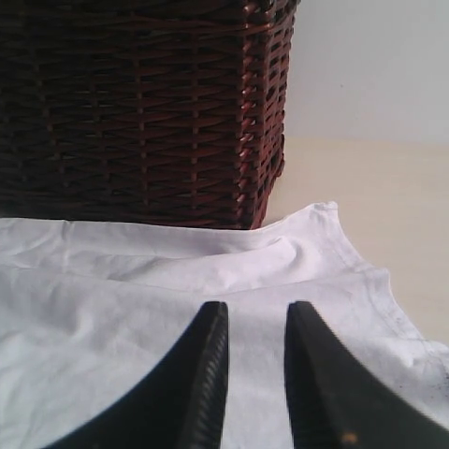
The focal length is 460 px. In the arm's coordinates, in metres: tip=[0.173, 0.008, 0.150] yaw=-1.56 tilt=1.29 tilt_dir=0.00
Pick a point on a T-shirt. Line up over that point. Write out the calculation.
T-shirt: at (97, 308)
Spot straight below the gripper: below the image
Gap right in the image ≈ -0.110 m
Gap up in the image ≈ 0.158 m
Image right, in the arm's axes = (cos(yaw), sin(yaw)) = (cos(-1.56), sin(-1.56)) = (0.011, -1.000)
Image up, in the arm's axes = (-sin(yaw), cos(yaw)) = (1.000, 0.011)
Move = gap right × image right + gap up × image up = -0.110 × (0.011, -1.000) + 0.158 × (1.000, 0.011) = (0.157, 0.112) m
New position = tip + move = (0.173, 0.008) + (0.157, 0.112) = (0.330, 0.120) m
Length of the move = √(0.157² + 0.112²) = 0.193 m
Lined up before the move (within 0.02 m)? 0.193 ≥ 0.02, so no
